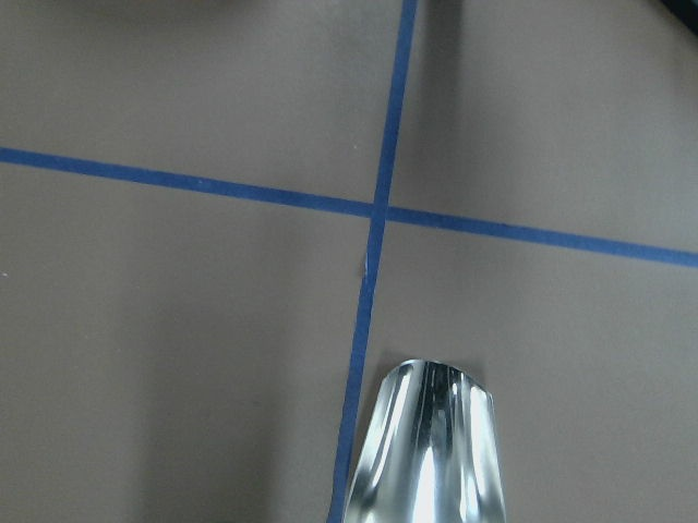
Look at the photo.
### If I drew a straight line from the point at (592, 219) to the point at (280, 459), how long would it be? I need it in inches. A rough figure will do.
11 inches.

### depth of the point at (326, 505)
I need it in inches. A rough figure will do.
13 inches.

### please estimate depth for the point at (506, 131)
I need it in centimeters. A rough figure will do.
36 centimeters.

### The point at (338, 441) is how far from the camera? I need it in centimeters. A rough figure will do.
34 centimeters.

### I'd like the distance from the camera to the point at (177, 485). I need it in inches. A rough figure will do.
13 inches.

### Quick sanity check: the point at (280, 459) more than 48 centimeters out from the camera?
Nope.

